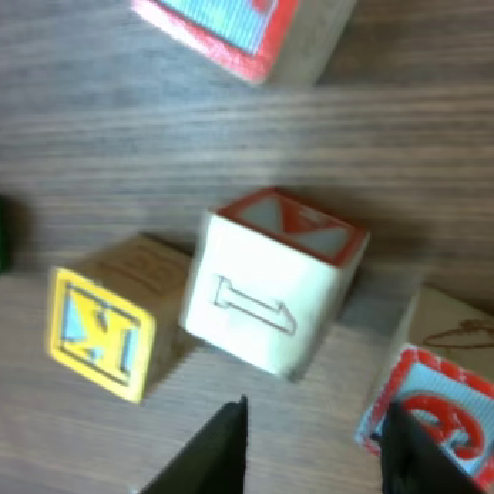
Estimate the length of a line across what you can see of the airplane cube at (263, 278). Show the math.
True size ~ 3.9 cm
Edges: (229, 351), (301, 201)
Size in the image = sqrt((301 - 229)**2 + (351 - 201)**2) = 166 px
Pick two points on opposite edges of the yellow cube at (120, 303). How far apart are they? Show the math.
True size ~ 4.1 cm
Edges: (120, 244), (120, 396)
Size in the image = 396 - 244 = 152 px
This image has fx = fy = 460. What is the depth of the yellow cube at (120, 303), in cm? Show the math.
Distance from the camera = focal length * true size / size in the image = 460 * 4.1 / 152 = 12.4 cm
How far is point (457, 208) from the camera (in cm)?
10.7
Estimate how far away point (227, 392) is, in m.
0.148
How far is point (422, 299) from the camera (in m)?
0.109
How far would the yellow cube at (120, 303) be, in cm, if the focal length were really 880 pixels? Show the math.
Distance from the camera = focal length * true size / size in the image = 880 * 4.1 / 152 = 23.7 cm
